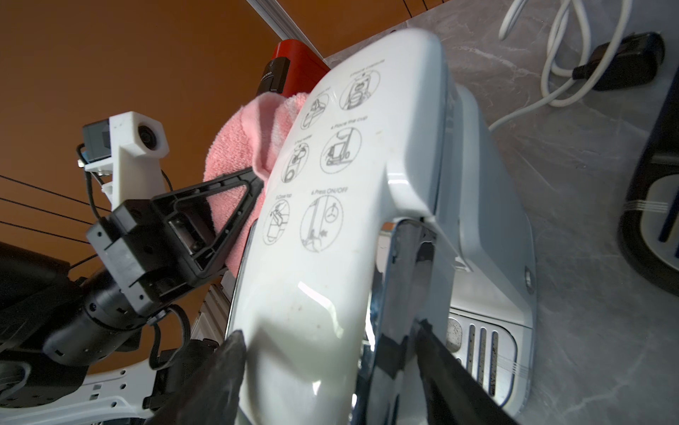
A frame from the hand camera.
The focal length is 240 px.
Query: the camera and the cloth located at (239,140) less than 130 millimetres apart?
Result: no
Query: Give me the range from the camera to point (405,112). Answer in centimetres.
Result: 9.0
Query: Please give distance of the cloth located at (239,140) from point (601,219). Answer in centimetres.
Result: 31.6
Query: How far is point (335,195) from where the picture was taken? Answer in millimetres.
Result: 97
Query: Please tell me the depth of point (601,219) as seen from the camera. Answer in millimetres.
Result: 213
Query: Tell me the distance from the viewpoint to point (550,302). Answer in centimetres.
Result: 21.4
